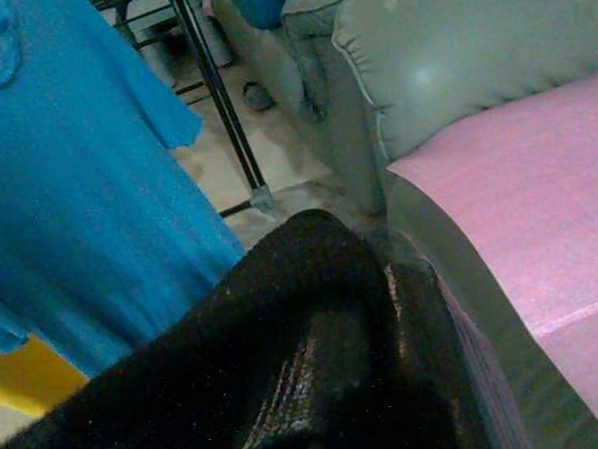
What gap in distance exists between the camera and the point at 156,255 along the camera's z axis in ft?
2.426

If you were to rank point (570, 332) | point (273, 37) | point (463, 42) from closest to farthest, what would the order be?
point (570, 332), point (463, 42), point (273, 37)

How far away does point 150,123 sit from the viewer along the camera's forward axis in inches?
29.14

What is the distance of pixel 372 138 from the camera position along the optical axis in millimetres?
563

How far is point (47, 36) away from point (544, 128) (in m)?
0.594

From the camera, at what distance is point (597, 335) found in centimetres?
36.0

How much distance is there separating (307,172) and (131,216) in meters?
0.659

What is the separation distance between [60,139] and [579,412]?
62.7 centimetres

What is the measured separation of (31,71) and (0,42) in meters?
0.039

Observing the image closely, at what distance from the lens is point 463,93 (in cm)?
54.0

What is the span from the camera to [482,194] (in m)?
0.461

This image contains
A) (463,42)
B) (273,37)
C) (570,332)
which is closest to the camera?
(570,332)

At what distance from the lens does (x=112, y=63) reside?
659 millimetres

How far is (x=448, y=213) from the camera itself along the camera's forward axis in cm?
45.3

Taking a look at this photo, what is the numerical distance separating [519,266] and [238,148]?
874 mm

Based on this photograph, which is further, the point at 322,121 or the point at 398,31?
the point at 322,121

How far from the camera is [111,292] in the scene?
0.695 metres

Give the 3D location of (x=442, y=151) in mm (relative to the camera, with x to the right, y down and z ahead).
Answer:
(165, -84, 521)

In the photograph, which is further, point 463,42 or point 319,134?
point 319,134

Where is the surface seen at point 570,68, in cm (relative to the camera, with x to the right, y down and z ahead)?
(34.2, -19.7, 56.4)

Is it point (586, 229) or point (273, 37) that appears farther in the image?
point (273, 37)

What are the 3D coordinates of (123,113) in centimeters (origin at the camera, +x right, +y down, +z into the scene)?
(-25.0, -15.9, 66.9)

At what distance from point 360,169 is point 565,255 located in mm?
469
